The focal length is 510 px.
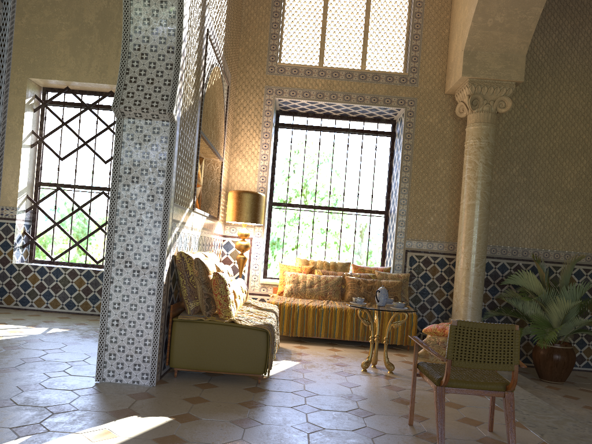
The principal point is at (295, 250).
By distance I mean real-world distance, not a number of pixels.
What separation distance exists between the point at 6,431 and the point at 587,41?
12.6 metres

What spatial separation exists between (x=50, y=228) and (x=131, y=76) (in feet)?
21.8

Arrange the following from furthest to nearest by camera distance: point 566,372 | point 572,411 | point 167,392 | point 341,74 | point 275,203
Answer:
point 275,203
point 341,74
point 566,372
point 572,411
point 167,392

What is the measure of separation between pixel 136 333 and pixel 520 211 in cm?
857

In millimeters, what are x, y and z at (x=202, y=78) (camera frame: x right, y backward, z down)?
(-1353, -7419, -2488)

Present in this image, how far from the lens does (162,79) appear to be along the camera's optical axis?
594 centimetres

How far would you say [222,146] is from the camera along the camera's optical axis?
31.8ft

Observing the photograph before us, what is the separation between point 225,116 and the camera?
9.88 metres

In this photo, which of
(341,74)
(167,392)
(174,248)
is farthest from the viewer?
(341,74)

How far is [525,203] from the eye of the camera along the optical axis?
434 inches

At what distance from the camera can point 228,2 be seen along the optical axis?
916 cm

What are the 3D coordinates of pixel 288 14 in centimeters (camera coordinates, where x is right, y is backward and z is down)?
(-17, -1127, -519)

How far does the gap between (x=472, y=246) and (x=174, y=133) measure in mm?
6540

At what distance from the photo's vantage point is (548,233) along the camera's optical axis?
1101 cm

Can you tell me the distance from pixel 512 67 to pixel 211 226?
6533 mm

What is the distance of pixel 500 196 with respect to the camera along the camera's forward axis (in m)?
11.0

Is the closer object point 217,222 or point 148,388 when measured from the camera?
point 148,388

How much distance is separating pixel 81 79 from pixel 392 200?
7.29 m

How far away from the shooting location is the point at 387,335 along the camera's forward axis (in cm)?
771

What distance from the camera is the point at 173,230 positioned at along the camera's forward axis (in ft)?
20.9

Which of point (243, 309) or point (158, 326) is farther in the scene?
point (243, 309)

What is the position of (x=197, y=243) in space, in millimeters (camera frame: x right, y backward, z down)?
(-1551, -8054, -118)
